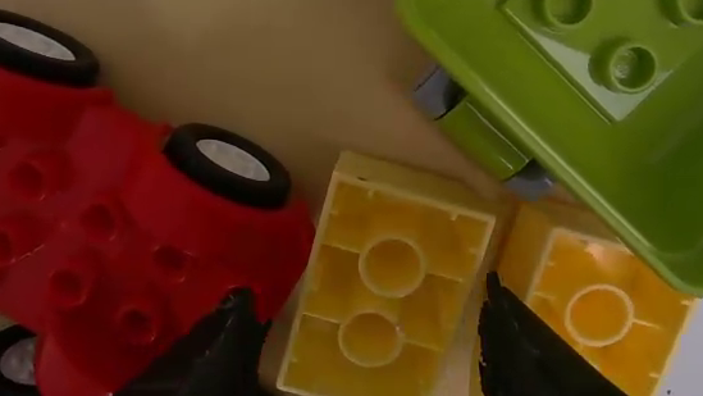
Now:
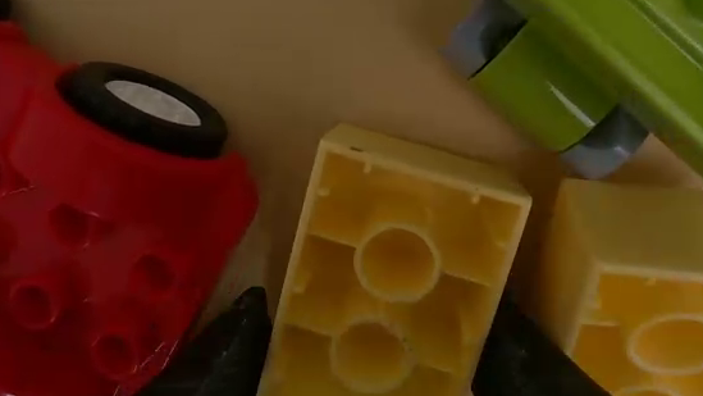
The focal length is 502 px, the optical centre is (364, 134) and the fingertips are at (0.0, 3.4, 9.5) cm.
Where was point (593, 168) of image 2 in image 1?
[531, 192]
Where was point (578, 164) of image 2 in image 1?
[519, 189]
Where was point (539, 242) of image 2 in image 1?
[500, 243]
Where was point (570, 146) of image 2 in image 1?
[510, 177]
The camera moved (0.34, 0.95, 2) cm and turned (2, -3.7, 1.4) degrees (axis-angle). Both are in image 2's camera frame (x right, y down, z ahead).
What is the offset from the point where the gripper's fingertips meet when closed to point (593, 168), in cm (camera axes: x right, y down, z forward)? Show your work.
Same point in image 1: (531, 192)
Lens distortion: small
Without the rotation = (531, 192) rotated by (-2, 3.7, -1.4) degrees = (570, 207)
Shift in y = 207 - 168 = 39 px
Pixels from centre = 207 - 134 = 73 px
Depth = (focal length * move down - pixels from centre * move ahead) / shift = (502 * 0.95 - 73 * 2) / 39 = (476.9 - 146) / 39 = 330.9 / 39 = 8.5 cm
Right of the camera = (x - centre x) * depth / focal length = (593 - 364) * 8.5 / 502 = 3.9 cm
Down from the camera = (y - centre y) * depth / focal length = (168 - 134) * 8.5 / 502 = 0.6 cm
From the fingertips = (right, down, depth) - fingertips = (3.9, 0.6, 8.5) - (0.0, 3.4, 9.5) = (3.9, -2.8, -1.0) cm
Would the fingertips close on that exact spot? no
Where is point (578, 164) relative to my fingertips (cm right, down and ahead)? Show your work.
Same point in image 1: (519, 189)
Lens distortion: small
Without the rotation = (519, 189) rotated by (-2, 3.7, -1.4) degrees = (558, 204)
Shift in y = 204 - 164 = 40 px
Pixels from centre = 204 - 134 = 70 px
Depth = (focal length * move down - pixels from centre * move ahead) / shift = (502 * 0.95 - 70 * 2) / 40 = (476.9 - 140) / 40 = 336.9 / 40 = 8.4 cm
Right of the camera = (x - centre x) * depth / focal length = (578 - 364) * 8.4 / 502 = 3.6 cm
Down from the camera = (y - centre y) * depth / focal length = (164 - 134) * 8.4 / 502 = 0.5 cm
From the fingertips = (right, down, depth) - fingertips = (3.6, 0.5, 8.4) - (0.0, 3.4, 9.5) = (3.6, -2.9, -1.1) cm
Would the fingertips close on that exact spot? no
